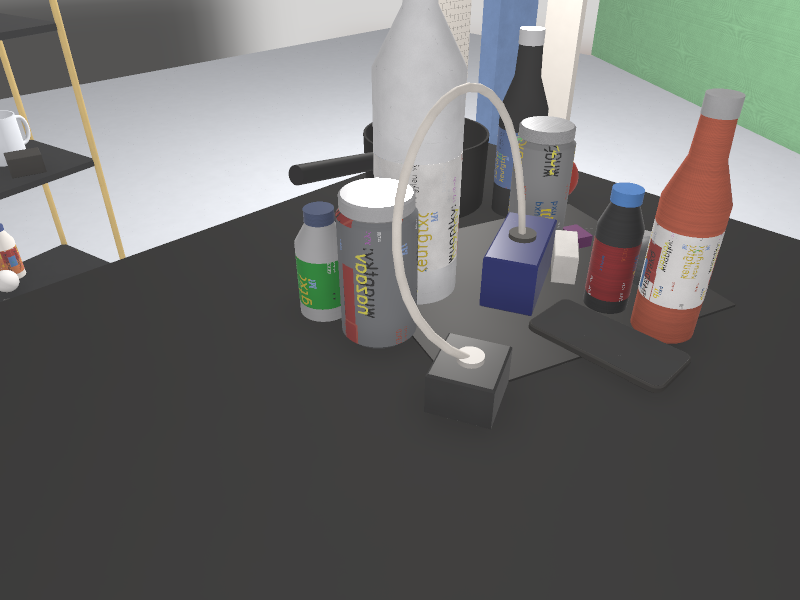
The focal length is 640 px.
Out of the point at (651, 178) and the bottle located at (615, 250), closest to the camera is the bottle located at (615, 250).
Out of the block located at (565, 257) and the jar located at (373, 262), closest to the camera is the jar.
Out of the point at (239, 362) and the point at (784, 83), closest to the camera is the point at (239, 362).
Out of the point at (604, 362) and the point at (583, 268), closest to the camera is the point at (604, 362).
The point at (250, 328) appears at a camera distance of 64.5 cm.
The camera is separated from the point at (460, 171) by 62.6 cm.
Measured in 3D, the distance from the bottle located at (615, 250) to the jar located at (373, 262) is 24.4 cm.
